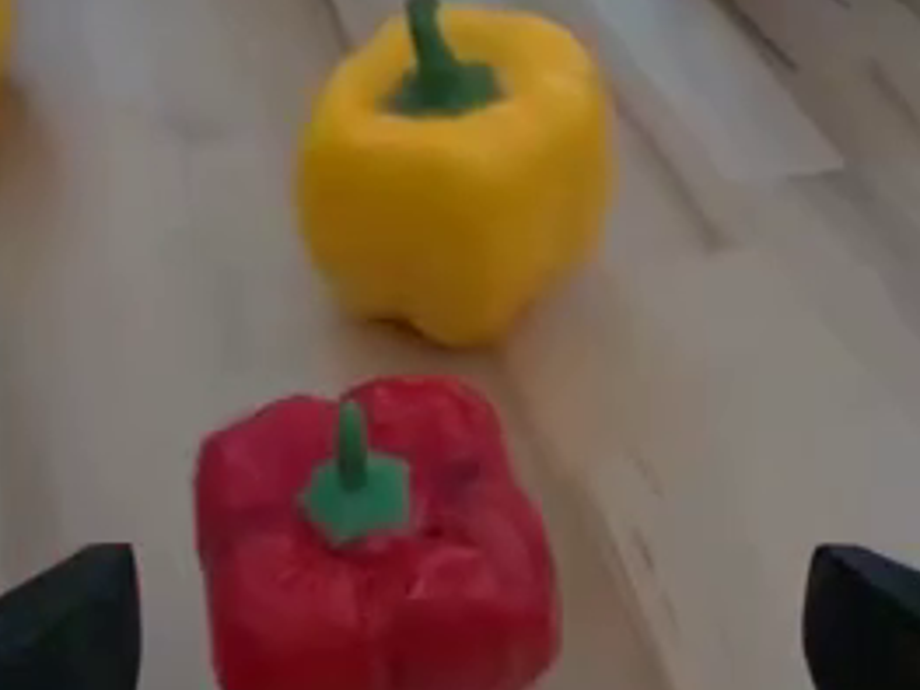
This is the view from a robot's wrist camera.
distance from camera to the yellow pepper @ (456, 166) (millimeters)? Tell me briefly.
The depth of the yellow pepper @ (456, 166) is 257 millimeters.
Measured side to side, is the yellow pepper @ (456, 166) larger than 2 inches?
Yes
